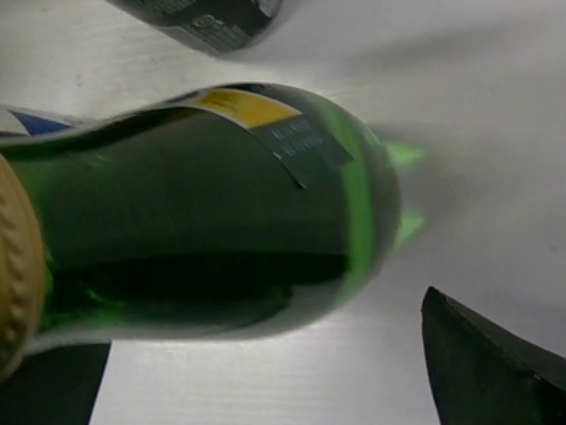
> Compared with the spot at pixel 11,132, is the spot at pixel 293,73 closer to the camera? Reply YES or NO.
NO
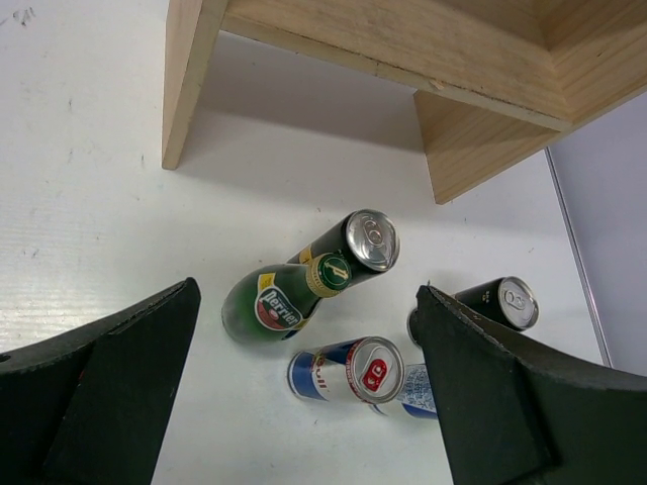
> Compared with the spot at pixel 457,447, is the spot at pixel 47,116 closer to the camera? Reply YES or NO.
NO
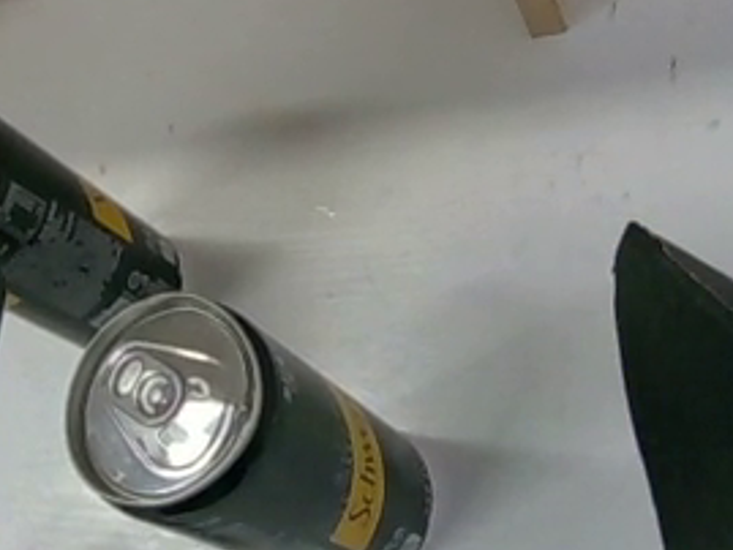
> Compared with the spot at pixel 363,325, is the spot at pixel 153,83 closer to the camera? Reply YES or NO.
NO
